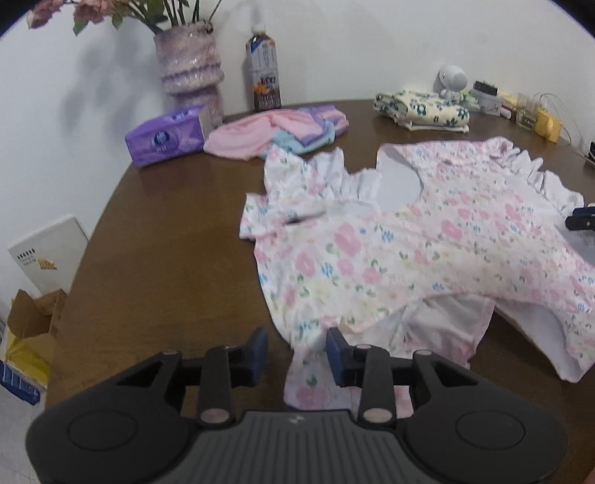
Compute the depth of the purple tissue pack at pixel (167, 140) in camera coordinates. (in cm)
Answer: Roughly 38.1 cm from the viewpoint.
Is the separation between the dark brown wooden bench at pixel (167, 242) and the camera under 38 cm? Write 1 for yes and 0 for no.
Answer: 1
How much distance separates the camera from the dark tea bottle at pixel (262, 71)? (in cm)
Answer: It's about 47.5 cm away.
